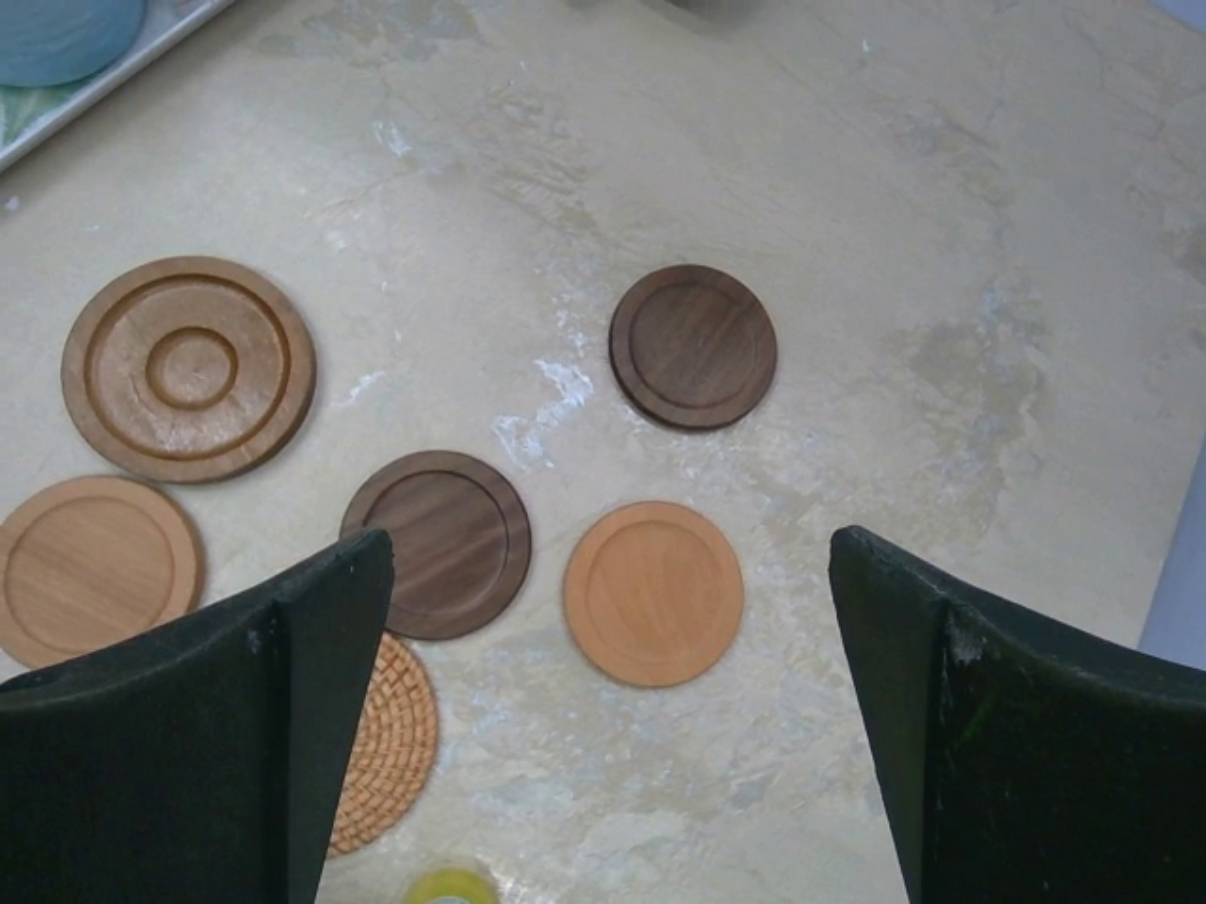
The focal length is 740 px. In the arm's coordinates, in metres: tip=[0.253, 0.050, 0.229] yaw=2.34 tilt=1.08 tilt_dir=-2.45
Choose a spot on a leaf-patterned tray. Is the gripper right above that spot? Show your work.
Leaf-patterned tray: pixel (34, 113)
Where the gripper would land: (551, 576)
Gap right in the image ≈ -0.254 m
Gap up in the image ≈ 0.224 m
Image right, in the arm's axes = (cos(yaw), sin(yaw)) = (cos(2.34), sin(2.34)) = (-0.696, 0.718)
Image up, in the arm's axes = (-sin(yaw), cos(yaw)) = (-0.718, -0.696)
Move = gap right * image right + gap up * image up = -0.254 * (-0.696, 0.718) + 0.224 * (-0.718, -0.696) = (0.016, -0.338) m
Goal = tip + move = (0.253, 0.050) + (0.016, -0.338) = (0.269, -0.288) m
Length of the move = sqrt(0.016^2 + (-0.338)^2) = 0.338 m
Lined up (within 0.02 m)? 0.338 >= 0.02, so no
